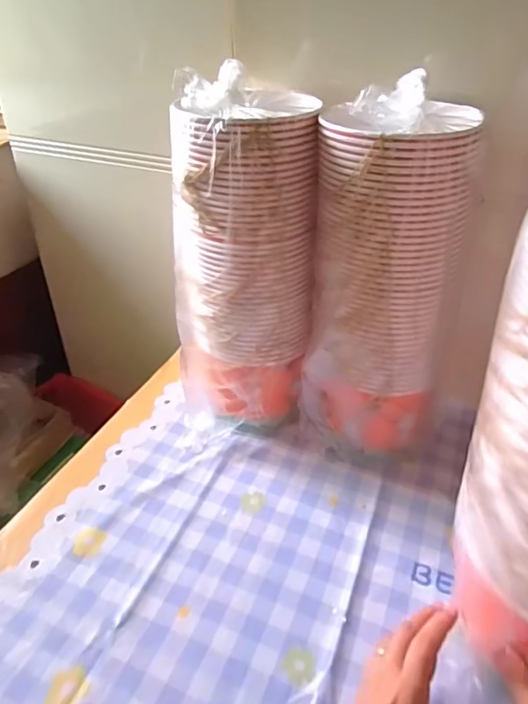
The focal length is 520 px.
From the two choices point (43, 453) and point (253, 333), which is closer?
point (253, 333)

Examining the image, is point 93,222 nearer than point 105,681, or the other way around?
point 105,681

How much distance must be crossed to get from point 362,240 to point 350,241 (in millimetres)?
15

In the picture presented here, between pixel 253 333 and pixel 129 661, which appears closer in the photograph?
pixel 129 661

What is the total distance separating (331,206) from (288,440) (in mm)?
349

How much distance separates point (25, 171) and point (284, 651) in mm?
895

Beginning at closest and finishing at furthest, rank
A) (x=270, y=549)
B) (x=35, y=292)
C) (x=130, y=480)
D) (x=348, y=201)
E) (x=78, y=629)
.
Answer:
1. (x=348, y=201)
2. (x=78, y=629)
3. (x=270, y=549)
4. (x=130, y=480)
5. (x=35, y=292)

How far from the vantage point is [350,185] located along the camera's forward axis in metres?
0.491

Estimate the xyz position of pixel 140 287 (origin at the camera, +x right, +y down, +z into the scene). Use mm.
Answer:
(-302, -163, 1274)

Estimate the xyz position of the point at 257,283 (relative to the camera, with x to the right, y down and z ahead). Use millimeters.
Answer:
(-8, -82, 600)

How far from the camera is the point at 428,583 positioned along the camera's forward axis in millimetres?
583

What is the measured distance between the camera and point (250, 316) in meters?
0.623

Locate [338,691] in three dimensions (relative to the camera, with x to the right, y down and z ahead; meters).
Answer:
(0.068, 0.297, 0.505)

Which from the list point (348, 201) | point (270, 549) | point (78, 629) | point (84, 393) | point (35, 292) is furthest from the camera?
point (84, 393)

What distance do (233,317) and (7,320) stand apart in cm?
67.0

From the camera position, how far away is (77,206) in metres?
1.092

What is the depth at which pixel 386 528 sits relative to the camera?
0.634 m

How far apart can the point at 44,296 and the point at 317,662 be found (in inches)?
35.34

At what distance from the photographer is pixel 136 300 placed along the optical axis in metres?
1.275

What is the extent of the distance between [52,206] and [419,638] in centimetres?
97.8

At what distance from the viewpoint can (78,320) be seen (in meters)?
1.202

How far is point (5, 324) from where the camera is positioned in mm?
1085

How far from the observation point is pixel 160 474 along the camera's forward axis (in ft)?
2.321
